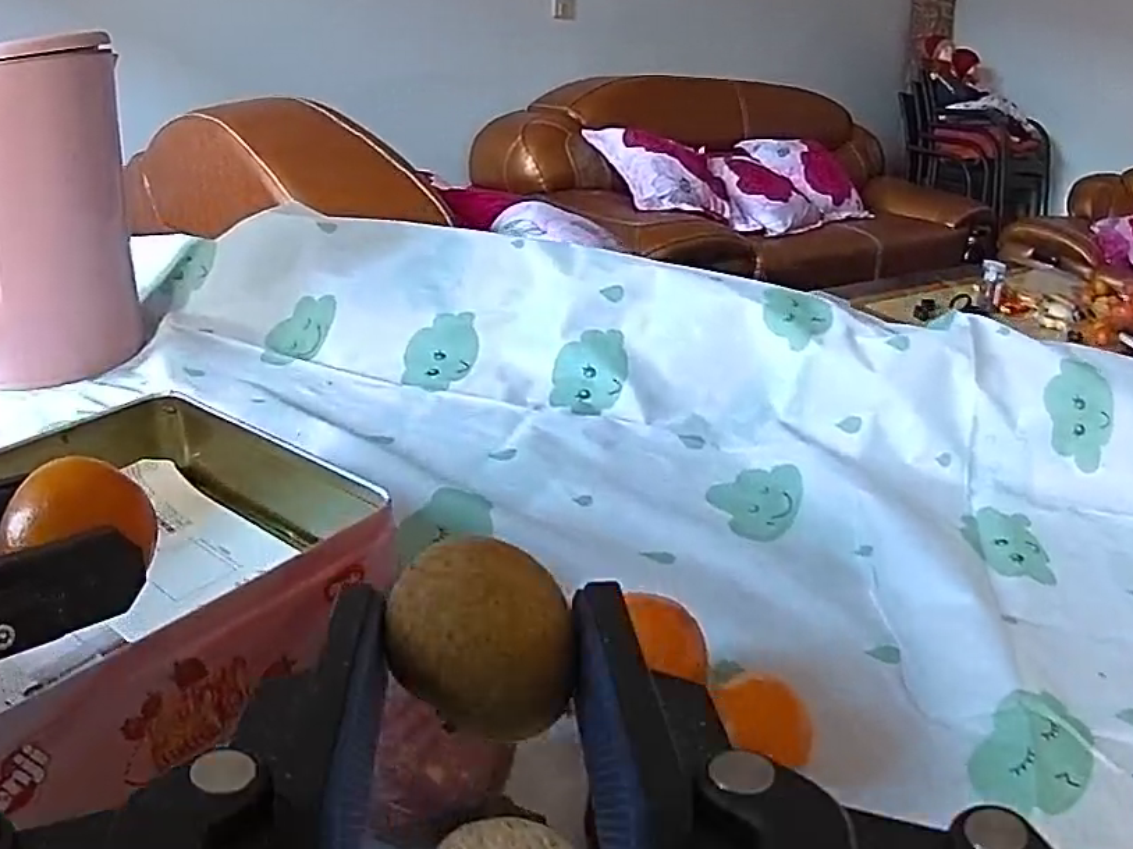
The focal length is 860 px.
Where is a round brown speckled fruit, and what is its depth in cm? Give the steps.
Pixel: (479, 645)
Endpoints: (480, 537), (480, 735)
Apparent span = 735 − 537 = 198 px
True span ≈ 2.6 cm
Depth = focal length × true span ÷ apparent span = 860 × 2.6 ÷ 198 = 11.3 cm
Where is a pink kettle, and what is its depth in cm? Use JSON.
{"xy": [39, 305], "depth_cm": 47.2}
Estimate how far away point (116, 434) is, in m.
0.350
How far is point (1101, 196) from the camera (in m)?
3.048
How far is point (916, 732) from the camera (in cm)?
23.4
